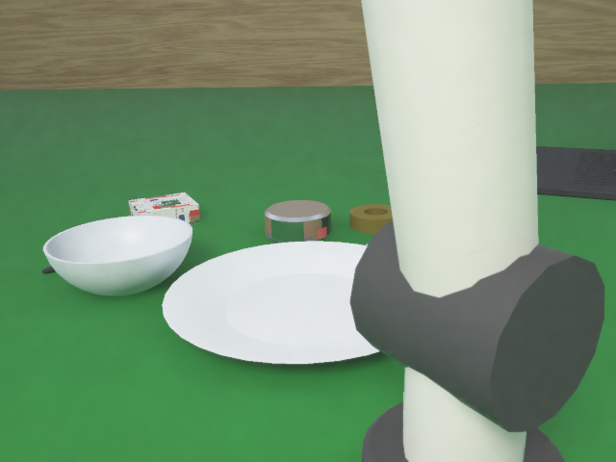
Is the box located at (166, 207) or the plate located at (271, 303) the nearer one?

The plate.

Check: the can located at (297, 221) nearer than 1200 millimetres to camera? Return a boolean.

True

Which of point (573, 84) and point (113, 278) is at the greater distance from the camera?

Point (573, 84).

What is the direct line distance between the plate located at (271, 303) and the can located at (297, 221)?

~169 millimetres.

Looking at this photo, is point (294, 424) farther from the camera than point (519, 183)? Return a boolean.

True

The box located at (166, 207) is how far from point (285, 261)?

~240 millimetres.

